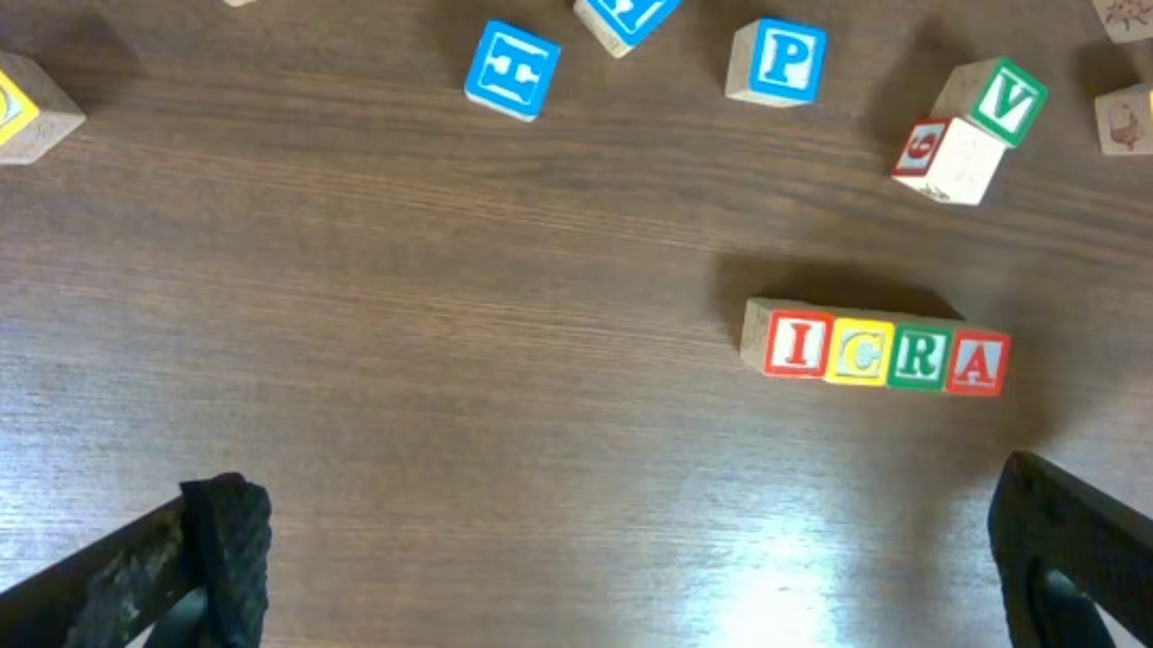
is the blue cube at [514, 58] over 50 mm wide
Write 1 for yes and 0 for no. 0
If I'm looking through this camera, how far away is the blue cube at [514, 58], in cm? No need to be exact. That's 27 cm.
